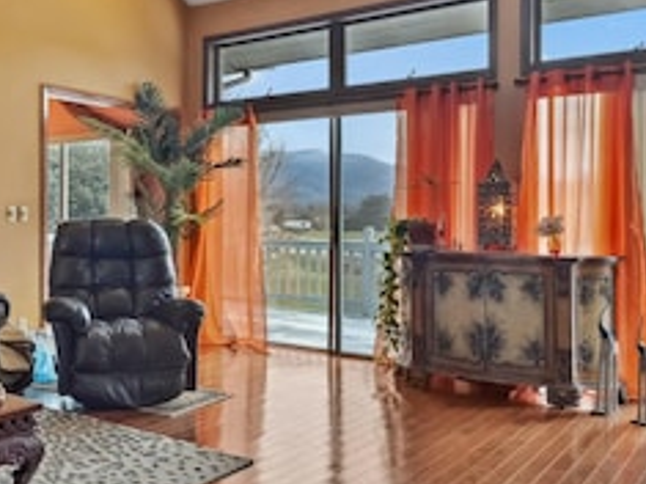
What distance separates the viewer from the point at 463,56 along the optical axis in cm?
584

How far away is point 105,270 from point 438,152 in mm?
2596

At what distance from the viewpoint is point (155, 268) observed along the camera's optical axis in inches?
186

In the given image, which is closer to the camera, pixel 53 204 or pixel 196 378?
pixel 196 378

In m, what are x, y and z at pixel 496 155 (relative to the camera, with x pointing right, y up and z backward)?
(1.14, 0.62, -5.69)

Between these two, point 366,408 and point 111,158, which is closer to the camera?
point 366,408

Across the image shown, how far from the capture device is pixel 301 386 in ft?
16.9

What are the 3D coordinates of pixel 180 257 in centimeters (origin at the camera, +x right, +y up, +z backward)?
(-133, -13, -667)

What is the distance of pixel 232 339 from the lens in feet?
21.5

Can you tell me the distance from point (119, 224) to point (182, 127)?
219cm

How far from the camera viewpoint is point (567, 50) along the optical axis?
217 inches

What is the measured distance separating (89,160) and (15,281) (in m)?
1.76

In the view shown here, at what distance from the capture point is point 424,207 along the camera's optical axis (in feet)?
19.1

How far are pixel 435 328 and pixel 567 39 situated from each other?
2.15 metres

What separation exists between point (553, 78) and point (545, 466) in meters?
2.67

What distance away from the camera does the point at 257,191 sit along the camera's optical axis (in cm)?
649

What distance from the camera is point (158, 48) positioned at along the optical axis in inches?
257

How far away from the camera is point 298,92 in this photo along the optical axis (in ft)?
21.1

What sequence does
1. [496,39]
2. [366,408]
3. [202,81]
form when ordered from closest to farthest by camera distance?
[366,408], [496,39], [202,81]

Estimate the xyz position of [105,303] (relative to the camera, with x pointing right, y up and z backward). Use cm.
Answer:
(-139, -39, -455)

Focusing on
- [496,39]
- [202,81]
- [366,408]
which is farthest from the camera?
[202,81]

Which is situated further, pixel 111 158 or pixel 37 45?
pixel 111 158

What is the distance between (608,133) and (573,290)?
42.9 inches
